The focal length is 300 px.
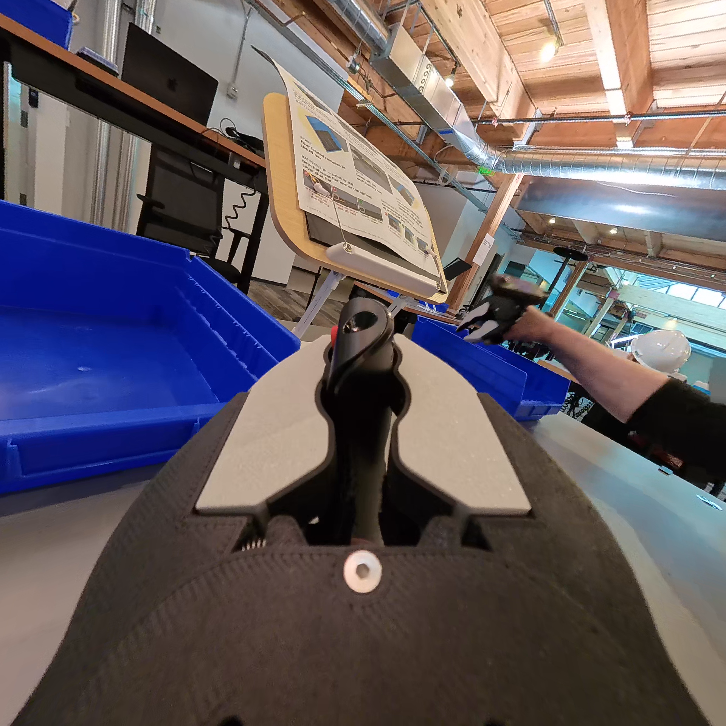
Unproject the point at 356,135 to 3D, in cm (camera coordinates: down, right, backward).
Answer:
(-37.3, -1.1, -49.8)

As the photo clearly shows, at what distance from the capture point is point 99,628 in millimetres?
46

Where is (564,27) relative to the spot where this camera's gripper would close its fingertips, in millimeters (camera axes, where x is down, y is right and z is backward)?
(-3071, 1852, -2654)

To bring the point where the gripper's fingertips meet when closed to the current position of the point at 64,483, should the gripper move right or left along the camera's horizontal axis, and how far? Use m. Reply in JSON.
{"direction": "left", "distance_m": 0.172}

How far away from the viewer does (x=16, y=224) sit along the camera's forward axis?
0.951 ft

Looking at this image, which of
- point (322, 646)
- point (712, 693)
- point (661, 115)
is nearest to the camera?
point (322, 646)

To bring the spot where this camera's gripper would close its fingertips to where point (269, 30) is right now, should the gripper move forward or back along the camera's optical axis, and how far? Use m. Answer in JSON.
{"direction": "forward", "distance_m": 3.330}

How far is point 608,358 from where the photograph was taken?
0.523m

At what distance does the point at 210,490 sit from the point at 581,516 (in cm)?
7.6

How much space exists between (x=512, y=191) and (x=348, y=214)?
16.610 ft

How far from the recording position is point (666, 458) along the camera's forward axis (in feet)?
5.772

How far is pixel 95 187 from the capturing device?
3091 mm

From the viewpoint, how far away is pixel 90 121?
2.872 metres

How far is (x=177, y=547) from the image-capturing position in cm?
5.6

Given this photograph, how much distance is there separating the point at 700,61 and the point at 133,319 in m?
4.645

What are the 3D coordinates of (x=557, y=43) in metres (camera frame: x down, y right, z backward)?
(-2.973, 1.806, -2.833)

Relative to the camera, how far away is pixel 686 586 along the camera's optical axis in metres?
0.302

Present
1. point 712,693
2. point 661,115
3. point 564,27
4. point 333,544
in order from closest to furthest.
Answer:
point 333,544 < point 712,693 < point 661,115 < point 564,27

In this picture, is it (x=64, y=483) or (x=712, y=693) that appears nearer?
(x=64, y=483)

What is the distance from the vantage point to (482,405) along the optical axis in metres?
0.088

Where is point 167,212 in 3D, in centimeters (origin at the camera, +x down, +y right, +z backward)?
(-94.9, -123.4, -192.4)

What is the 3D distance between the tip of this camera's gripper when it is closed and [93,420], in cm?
14.7

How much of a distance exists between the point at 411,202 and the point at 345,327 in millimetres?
528

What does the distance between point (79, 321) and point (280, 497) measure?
40.6 centimetres

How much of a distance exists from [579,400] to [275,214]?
11.235 feet

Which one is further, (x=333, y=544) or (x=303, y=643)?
(x=333, y=544)

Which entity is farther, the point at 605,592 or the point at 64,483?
the point at 64,483
